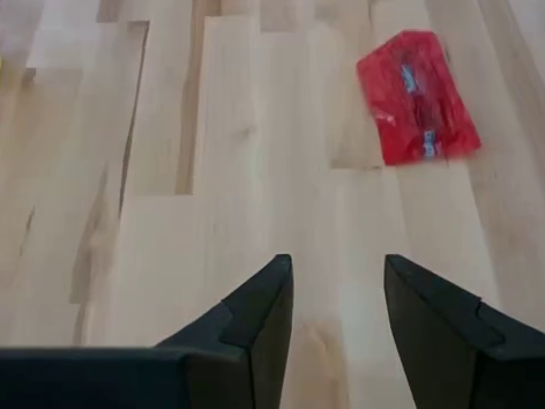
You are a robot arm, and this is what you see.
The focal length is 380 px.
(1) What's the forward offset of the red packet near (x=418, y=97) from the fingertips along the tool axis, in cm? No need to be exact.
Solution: 17
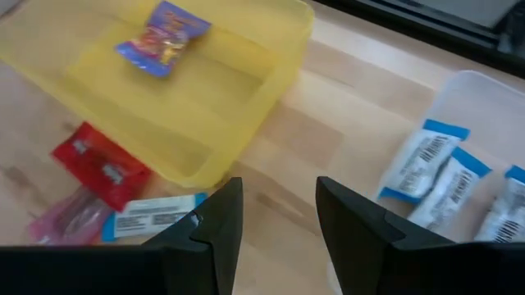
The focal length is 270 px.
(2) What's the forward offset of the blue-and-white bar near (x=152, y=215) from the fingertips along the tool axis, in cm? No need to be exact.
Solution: 10
